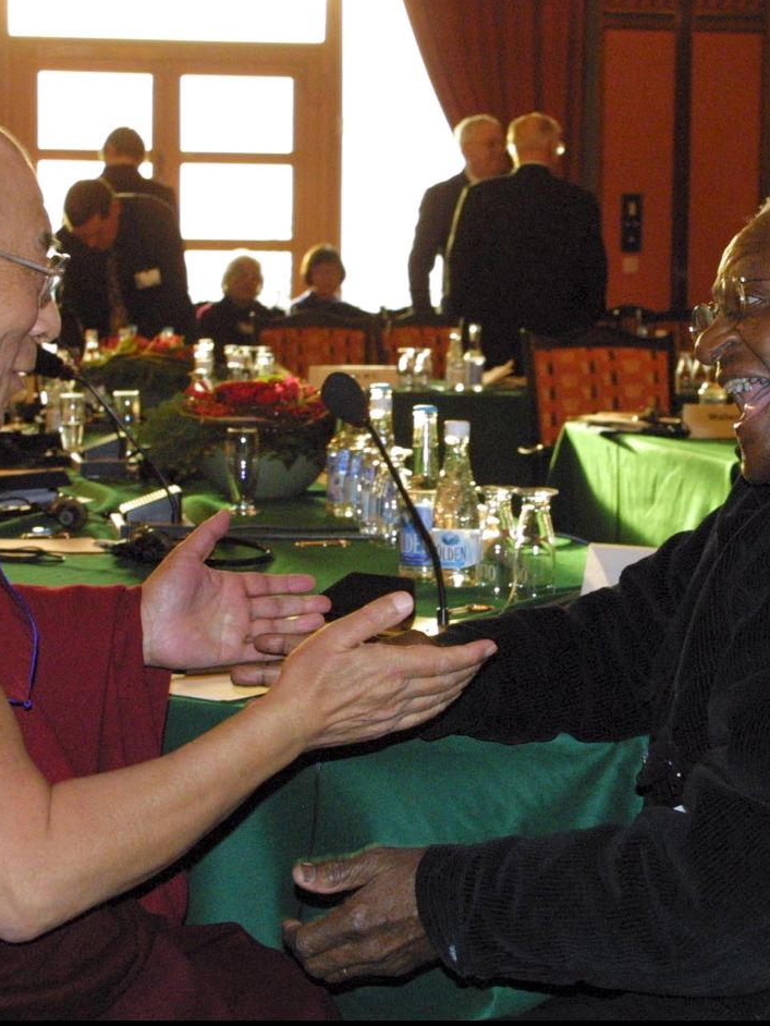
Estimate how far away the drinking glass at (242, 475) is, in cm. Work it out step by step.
Edge pixels: (241, 423), (241, 516)
Actual size ≈ 18.1 cm
Apparent size = 516 - 423 = 93 px
Focal length ≈ 1640 px
Distance from the camera = focal length * actual size / apparent size = 1640 * 18.1 / 93 = 319.2 cm
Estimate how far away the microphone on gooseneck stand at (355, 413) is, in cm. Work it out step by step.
Edge pixels: (327, 375), (448, 610)
Actual size ≈ 32.3 cm
Apparent size = sqrt((448 - 327)^2 + (610 - 375)^2) = 264 px
Distance from the camera = focal length * actual size / apparent size = 1640 * 32.3 / 264 = 200.7 cm
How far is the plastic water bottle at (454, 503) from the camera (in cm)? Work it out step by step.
Edge pixels: (451, 421), (458, 587)
Actual size ≈ 24.5 cm
Apparent size = sqrt((458 - 451)^2 + (587 - 421)^2) = 166 px
Distance from the camera = focal length * actual size / apparent size = 1640 * 24.5 / 166 = 242.0 cm
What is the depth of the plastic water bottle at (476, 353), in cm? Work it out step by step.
Edge pixels: (474, 323), (474, 390)
Actual size ≈ 24.8 cm
Apparent size = 390 - 323 = 67 px
Distance from the camera = focal length * actual size / apparent size = 1640 * 24.8 / 67 = 607.0 cm
